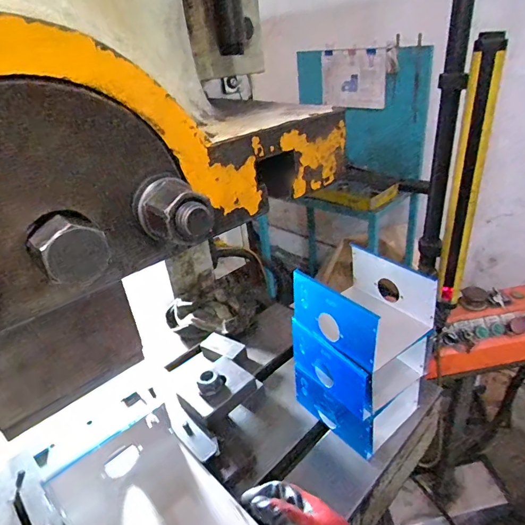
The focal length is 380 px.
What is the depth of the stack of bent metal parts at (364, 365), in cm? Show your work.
Edge pixels: (364, 248), (364, 458)
Actual size ≈ 30.9 cm
Size in pixels = 458 - 248 = 210 px
Depth = focal length · actual size / size in pixels = 380 · 30.9 / 210 = 55.9 cm
